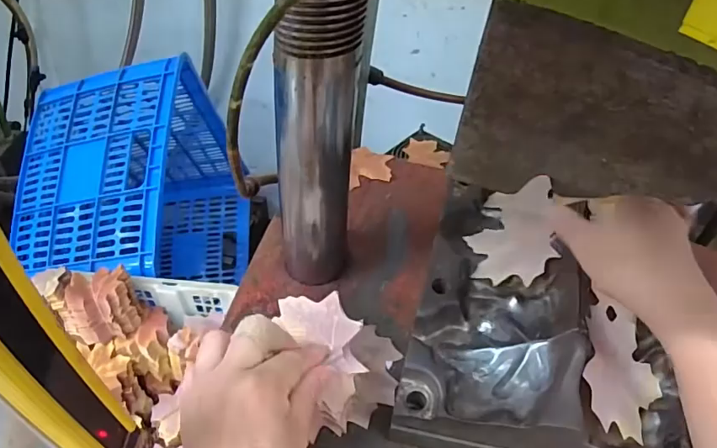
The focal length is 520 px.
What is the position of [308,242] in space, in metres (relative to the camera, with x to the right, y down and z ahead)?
(-0.037, 0.013, 0.385)

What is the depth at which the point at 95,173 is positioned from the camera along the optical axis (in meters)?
0.738

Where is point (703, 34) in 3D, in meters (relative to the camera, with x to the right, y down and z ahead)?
(0.069, -0.046, 0.088)

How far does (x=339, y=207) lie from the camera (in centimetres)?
37.1

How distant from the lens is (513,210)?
0.393 m

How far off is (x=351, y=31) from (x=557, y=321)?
218 mm

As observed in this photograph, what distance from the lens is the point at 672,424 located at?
271 mm

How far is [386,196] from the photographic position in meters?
0.477

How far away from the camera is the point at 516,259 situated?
36.1 centimetres

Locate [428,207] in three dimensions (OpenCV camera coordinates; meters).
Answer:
(0.063, -0.015, 0.467)

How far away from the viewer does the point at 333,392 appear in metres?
0.313

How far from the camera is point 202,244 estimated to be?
126.8 cm

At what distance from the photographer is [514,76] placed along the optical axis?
0.129m
